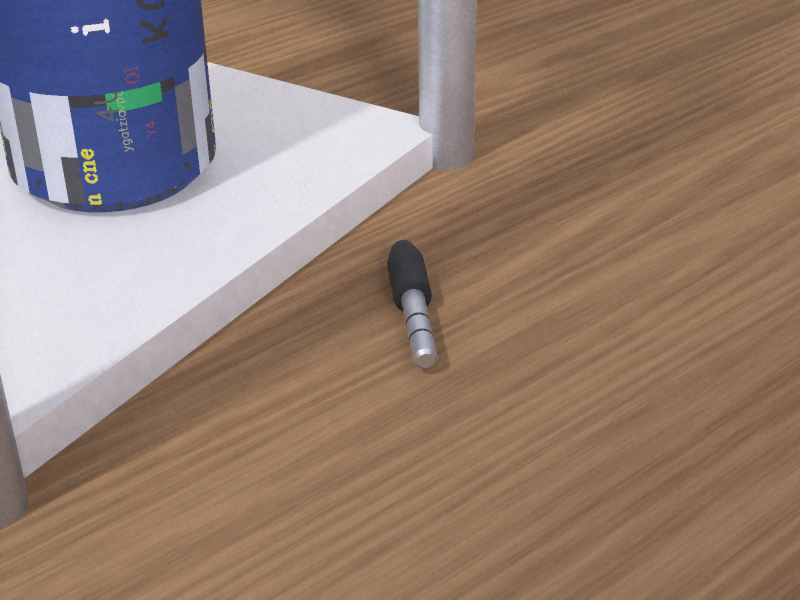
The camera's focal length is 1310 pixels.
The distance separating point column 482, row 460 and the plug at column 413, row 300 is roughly 2.3 in.
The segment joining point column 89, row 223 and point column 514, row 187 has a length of 5.3 in.
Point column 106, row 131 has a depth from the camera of 14.3 in.
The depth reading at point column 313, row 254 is 15.1 in.
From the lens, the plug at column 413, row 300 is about 13.7 in away.
